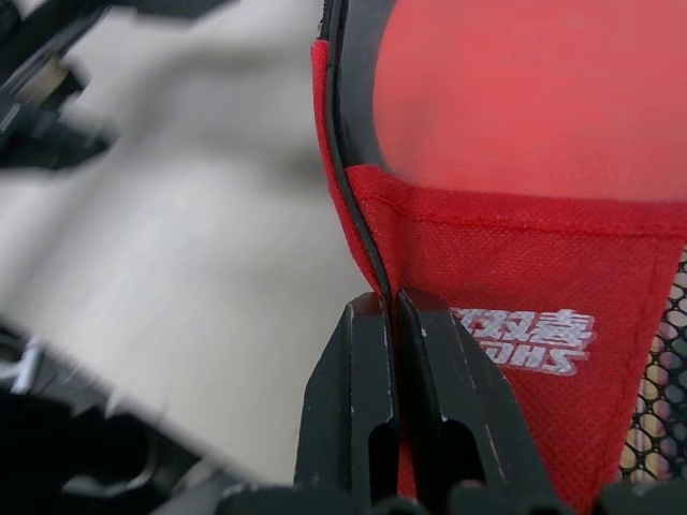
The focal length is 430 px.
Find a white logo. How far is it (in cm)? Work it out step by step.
Position in the image: (526, 340)
Endpoints: (523, 311), (523, 368)
Apparent size = 368 - 311 = 57 px
Physical size ≈ 1.3 cm
Distance = focal length × physical size / apparent size = 430 × 1.3 / 57 = 9.8 cm
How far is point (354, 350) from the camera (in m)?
0.072
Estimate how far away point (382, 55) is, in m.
0.132
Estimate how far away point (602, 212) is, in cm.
10.1
